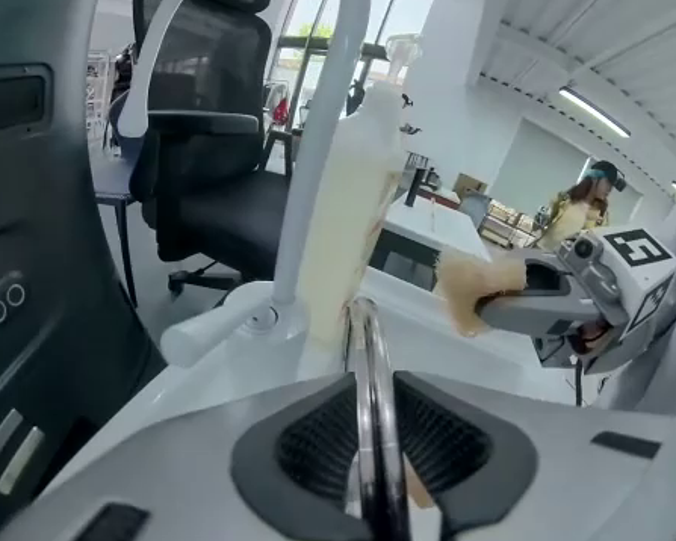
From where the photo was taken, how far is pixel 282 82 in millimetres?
4458

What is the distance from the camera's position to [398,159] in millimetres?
179

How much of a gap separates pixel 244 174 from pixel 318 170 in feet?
2.64

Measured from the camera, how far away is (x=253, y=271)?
0.43 m

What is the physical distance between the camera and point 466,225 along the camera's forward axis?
0.95m

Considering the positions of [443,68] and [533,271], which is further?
[443,68]

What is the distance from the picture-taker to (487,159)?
11.490ft

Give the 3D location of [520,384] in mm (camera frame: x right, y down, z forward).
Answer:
(283, 189, 271)

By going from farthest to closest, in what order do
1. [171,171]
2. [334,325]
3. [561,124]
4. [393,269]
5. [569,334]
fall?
[561,124], [393,269], [171,171], [334,325], [569,334]

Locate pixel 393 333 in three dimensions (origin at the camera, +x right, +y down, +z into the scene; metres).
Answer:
(0.084, 0.098, 0.337)

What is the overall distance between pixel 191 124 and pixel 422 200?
116.0cm

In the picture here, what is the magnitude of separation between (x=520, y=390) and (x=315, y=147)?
0.42 metres

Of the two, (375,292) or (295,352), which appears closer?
(295,352)

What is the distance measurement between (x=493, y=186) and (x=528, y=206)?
0.88m

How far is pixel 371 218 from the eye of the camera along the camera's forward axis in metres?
0.19

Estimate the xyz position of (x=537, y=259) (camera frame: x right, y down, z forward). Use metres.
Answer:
(0.183, -0.009, 0.162)

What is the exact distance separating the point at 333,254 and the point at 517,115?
5140 mm

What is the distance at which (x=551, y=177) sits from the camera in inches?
123.65

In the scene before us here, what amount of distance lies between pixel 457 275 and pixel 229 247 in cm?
41.2

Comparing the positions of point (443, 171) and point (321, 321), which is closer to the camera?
point (321, 321)

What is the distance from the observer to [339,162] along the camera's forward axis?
0.545ft

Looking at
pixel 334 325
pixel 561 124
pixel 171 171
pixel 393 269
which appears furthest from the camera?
pixel 561 124

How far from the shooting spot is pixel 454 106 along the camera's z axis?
329.3cm
